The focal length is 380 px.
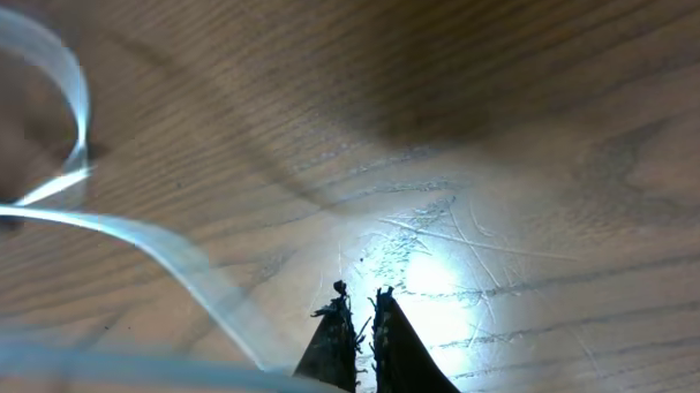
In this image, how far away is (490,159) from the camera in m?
0.148

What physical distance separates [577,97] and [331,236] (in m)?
0.112

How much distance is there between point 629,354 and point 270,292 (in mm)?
160

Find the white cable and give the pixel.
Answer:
[114,226]

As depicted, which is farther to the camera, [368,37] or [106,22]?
[106,22]

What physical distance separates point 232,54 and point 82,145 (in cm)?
9.7

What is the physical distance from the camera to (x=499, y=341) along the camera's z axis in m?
0.165

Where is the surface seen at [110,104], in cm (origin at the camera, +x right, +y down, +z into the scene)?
(-11.5, -4.4, 18.0)

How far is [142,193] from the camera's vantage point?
0.188 metres

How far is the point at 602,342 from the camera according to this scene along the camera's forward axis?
155mm

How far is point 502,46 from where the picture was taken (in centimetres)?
13.7

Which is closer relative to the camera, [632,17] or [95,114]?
[632,17]

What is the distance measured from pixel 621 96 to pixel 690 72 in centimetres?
2.1

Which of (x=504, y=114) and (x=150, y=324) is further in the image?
(x=150, y=324)

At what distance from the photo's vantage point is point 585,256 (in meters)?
0.148

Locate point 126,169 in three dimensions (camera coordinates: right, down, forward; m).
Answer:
(-0.112, -0.013, 0.187)

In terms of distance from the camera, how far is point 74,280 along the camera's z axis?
0.214m

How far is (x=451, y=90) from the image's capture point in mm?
145
